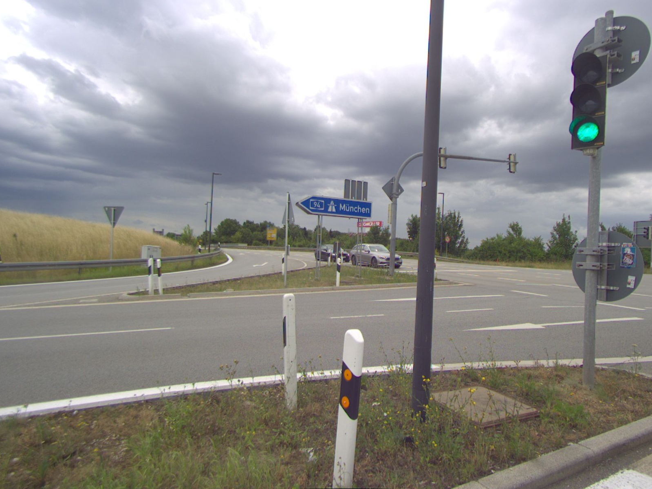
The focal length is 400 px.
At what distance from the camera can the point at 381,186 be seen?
62.4 feet

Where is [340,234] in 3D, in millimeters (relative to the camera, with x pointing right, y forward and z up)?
(2776, 75070, 1872)

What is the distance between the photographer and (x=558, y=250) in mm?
39716

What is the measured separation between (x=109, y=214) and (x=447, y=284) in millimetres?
16444

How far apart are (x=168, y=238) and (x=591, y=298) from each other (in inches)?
1621

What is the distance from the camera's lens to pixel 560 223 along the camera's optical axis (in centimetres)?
4033

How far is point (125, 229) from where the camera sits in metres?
34.7

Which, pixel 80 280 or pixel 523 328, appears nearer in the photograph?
pixel 523 328

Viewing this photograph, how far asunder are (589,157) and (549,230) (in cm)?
4269

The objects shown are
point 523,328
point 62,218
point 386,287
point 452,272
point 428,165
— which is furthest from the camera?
point 62,218

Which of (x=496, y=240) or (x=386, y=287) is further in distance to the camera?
(x=496, y=240)

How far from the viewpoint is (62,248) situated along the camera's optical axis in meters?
22.4

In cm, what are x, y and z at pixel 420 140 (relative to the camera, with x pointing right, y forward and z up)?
(79, 329, 83)

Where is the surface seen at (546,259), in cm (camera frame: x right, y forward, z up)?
(1966, 3459, -128)

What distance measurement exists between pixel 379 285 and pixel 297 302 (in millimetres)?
4511

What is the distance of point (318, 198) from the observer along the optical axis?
17219 mm

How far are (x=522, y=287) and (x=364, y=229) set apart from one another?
173ft

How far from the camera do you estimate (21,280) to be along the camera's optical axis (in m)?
15.8

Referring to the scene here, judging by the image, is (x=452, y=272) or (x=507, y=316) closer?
(x=507, y=316)

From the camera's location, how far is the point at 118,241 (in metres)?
27.0

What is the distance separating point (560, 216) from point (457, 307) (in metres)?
38.1

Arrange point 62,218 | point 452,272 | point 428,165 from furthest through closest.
point 62,218 > point 452,272 > point 428,165

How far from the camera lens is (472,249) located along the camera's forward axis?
1731 inches
